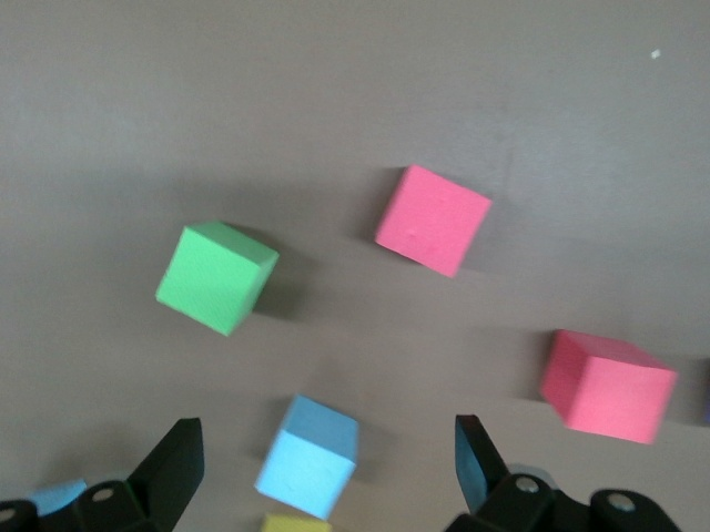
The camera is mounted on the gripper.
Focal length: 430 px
Q1. Turn this picture upside down. Is the bright pink-red block at column 433, row 218 then on the right or left of the green block at column 220, row 268? Format: JSON
A1. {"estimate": "left"}

Q2. If y coordinates were measured upward from the bottom edge of the photo, which of the bright pink-red block at column 433, row 218 or the light blue block at column 308, row 466 would have the smaller y? Format: JSON
A2. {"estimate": "the light blue block"}

Q3. Would sliding the bright pink-red block at column 433, row 218 a little leftward in the image bring it nearer to the light blue block at column 308, row 466? Format: JSON
A3. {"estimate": "yes"}

Q4. When a scanner sweeps this picture from top to bottom, does it reach the green block at column 220, row 268 later than the light blue block at column 308, row 466? Format: JSON
A4. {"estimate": "no"}

